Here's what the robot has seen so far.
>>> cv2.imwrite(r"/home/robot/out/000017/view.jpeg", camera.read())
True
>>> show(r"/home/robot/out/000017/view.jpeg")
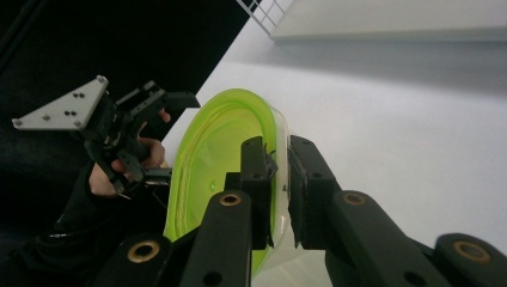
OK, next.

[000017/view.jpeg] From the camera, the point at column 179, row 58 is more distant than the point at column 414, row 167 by 0.98 meters.
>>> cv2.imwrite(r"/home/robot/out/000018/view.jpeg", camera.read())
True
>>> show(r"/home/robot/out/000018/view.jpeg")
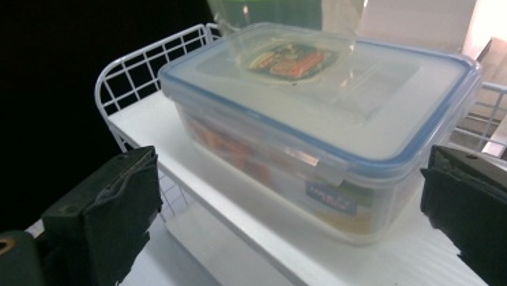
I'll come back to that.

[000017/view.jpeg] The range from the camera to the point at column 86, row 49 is 0.98 meters.
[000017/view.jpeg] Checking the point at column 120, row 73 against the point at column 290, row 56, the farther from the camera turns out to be the point at column 120, row 73.
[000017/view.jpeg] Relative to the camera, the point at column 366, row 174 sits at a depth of 0.20 meters.
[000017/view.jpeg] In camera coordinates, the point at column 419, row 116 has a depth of 0.19 meters.
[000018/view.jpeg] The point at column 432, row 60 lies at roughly 0.18 meters from the camera.
